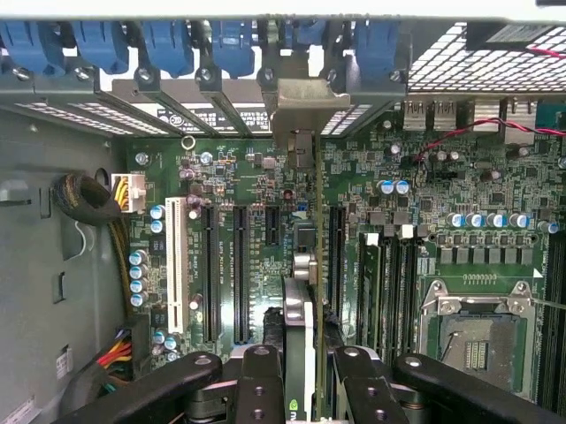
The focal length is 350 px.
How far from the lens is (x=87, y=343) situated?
0.636 ft

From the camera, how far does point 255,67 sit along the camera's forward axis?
10.8 centimetres

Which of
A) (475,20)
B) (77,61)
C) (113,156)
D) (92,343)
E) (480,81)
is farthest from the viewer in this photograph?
(113,156)

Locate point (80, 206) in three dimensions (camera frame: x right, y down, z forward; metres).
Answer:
(-0.096, -0.005, 0.164)

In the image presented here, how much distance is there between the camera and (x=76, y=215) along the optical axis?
164 millimetres

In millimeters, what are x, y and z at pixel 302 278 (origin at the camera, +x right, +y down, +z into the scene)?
(9, 28, 154)

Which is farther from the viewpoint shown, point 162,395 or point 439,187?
point 439,187

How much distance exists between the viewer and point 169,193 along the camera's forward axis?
0.738 ft

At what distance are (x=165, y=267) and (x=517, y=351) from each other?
0.791 ft

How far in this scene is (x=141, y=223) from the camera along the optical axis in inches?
8.90

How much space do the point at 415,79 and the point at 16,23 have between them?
15.4cm

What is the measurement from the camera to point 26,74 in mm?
112

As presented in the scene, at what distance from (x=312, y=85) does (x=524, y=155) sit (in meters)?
0.165

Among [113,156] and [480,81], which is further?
[113,156]

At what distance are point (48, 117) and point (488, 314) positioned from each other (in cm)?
27.2

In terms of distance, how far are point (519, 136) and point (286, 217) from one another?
0.461 ft

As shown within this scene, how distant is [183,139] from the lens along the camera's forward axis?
221mm

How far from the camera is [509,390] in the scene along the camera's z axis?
0.763 ft

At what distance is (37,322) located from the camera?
6.16 inches

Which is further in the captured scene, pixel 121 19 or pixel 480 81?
pixel 480 81

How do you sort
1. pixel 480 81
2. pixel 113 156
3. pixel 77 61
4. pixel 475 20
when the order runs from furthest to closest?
pixel 113 156 → pixel 480 81 → pixel 77 61 → pixel 475 20

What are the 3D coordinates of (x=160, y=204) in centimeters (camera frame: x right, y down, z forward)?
(-7.9, -0.8, 22.5)

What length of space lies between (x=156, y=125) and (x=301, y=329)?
12.8cm
